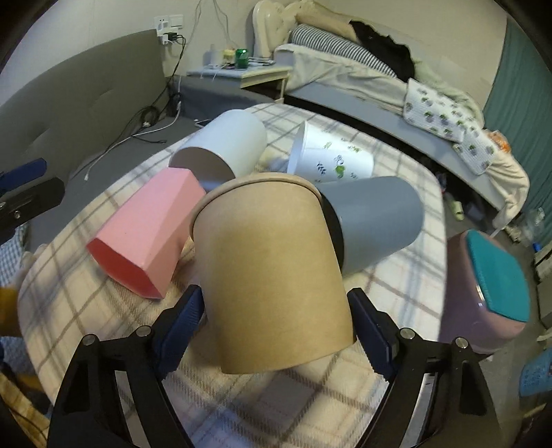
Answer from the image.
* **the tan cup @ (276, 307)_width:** 6.7 centimeters
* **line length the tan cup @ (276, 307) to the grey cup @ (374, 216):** 9.1 centimeters
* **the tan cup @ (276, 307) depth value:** 7.9 centimeters
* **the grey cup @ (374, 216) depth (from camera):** 13.0 centimeters
